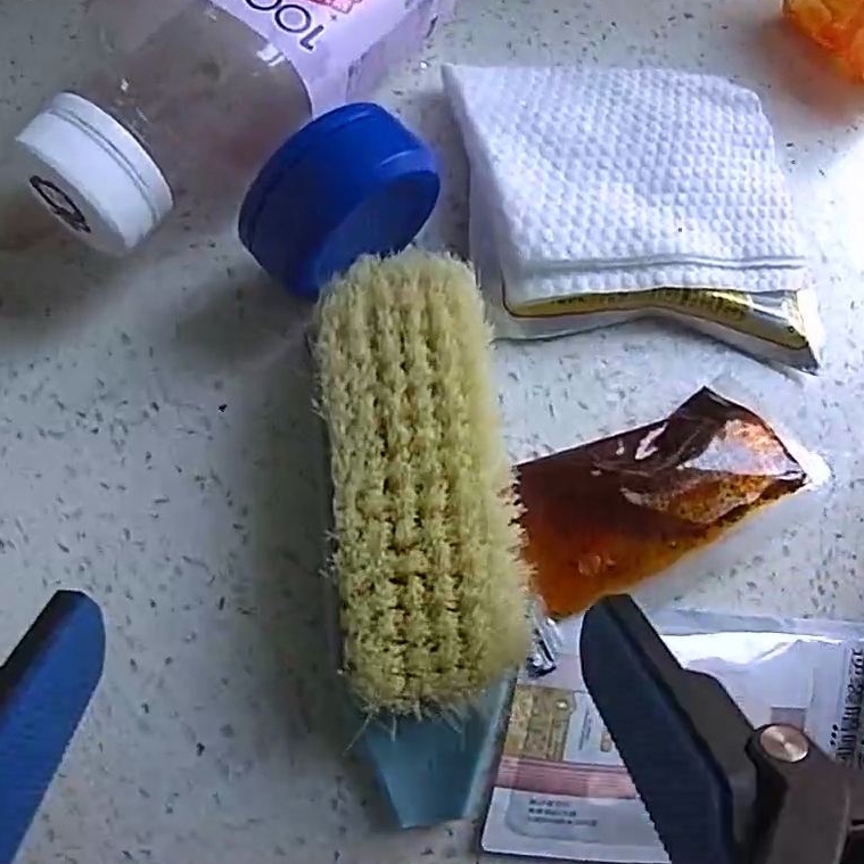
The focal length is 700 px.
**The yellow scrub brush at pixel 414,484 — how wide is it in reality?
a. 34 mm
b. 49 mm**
a

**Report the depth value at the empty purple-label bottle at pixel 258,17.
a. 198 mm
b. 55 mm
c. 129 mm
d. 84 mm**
c

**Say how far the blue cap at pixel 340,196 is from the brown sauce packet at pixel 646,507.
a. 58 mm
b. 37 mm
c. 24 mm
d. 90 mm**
d

